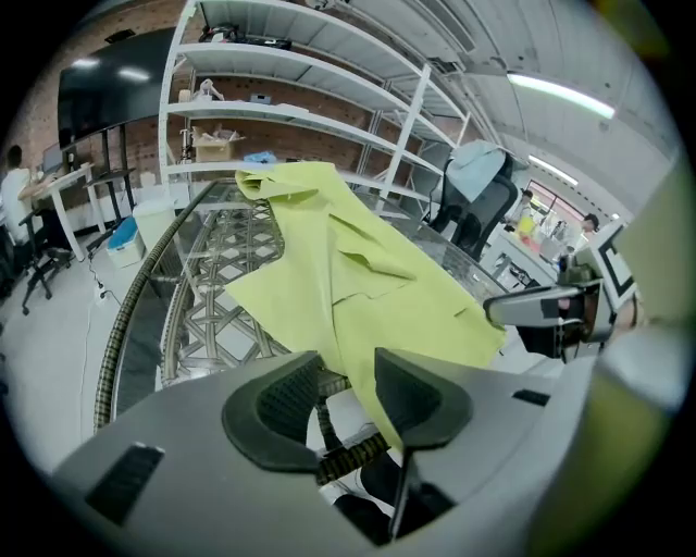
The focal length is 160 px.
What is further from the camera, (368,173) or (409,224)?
(368,173)

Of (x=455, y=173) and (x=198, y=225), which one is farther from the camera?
(x=455, y=173)

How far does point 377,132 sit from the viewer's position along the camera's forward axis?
66.97 inches

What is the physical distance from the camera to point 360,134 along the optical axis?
1.134 metres

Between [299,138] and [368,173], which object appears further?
[368,173]

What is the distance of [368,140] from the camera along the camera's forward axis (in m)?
1.349

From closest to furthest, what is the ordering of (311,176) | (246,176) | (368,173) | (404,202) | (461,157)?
(246,176) → (311,176) → (461,157) → (368,173) → (404,202)

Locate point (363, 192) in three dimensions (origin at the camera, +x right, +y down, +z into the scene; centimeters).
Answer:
(28.0, -114.3, 219.3)

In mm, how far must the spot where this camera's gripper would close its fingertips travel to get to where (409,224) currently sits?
425

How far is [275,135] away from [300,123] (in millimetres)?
283

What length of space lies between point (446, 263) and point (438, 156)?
8.451 feet

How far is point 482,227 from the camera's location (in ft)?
2.609

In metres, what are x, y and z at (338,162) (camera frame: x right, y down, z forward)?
(-0.066, -1.365, 1.821)

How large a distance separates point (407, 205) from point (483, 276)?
8.459ft

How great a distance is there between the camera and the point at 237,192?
0.341 m

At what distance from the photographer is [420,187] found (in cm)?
229.2

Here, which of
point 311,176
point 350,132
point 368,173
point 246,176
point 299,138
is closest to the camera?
point 246,176

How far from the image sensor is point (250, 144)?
1.261 meters

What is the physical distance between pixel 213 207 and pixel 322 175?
12.15 inches

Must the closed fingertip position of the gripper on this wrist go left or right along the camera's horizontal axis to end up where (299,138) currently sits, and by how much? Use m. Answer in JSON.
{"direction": "left", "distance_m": 0.487}

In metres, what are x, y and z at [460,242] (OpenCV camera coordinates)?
(0.773, -0.199, 0.946)

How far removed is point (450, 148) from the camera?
1.724 metres

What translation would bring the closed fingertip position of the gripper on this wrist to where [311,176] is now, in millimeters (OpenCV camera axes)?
(-102, -330, 322)

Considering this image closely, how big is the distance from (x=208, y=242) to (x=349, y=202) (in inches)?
12.10

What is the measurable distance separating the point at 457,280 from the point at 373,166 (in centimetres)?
232.2

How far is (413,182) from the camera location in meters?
2.362
